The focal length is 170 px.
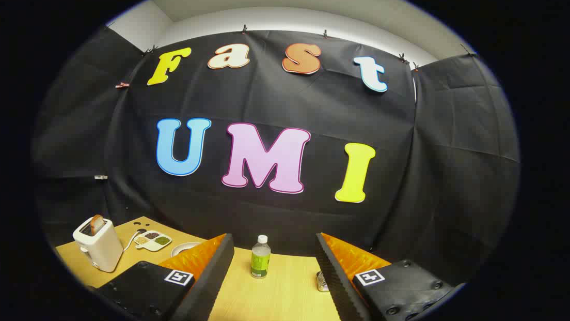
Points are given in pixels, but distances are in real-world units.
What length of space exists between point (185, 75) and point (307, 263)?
1.225m

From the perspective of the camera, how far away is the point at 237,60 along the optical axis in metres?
0.718

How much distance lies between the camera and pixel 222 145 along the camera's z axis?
27.69 inches

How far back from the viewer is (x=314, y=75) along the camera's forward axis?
0.718 metres

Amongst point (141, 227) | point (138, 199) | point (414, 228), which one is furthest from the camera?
point (138, 199)

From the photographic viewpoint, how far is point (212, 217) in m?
0.706

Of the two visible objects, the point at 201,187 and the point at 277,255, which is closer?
the point at 277,255

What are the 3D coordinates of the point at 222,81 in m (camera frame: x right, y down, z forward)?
(-0.301, -0.451, 0.708)

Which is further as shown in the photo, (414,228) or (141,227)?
(414,228)

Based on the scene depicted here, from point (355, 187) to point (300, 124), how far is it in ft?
1.333

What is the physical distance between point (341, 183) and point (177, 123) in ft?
2.754

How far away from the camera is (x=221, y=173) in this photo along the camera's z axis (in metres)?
0.705

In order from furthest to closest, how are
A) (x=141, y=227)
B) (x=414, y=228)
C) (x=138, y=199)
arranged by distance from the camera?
(x=138, y=199) > (x=414, y=228) > (x=141, y=227)

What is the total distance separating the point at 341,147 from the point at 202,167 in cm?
63.1

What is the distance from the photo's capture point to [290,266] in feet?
1.792

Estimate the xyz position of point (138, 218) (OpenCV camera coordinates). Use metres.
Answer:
(-0.863, 0.376, 0.657)

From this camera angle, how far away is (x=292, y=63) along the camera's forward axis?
0.722 metres

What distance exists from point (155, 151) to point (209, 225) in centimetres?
52.8

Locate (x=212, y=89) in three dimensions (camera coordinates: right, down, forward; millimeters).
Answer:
(-345, -402, 706)

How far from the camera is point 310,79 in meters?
0.717

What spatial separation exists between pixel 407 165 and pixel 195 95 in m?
1.161

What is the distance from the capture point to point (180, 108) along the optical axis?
2.300ft
